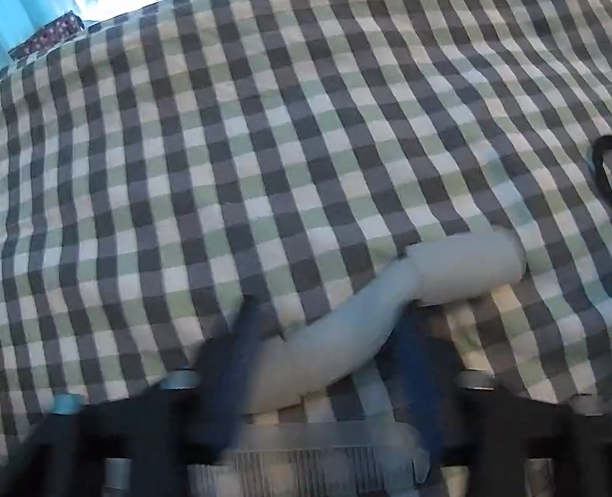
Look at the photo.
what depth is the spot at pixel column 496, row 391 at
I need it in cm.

approx. 7.6 cm

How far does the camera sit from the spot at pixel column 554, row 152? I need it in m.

approx. 0.136 m

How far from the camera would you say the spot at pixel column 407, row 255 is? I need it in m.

approx. 0.123 m

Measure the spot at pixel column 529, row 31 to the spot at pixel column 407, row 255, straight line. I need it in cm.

approx. 15.0 cm

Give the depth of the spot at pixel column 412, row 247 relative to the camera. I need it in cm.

approx. 12.4 cm

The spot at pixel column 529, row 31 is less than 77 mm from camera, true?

no

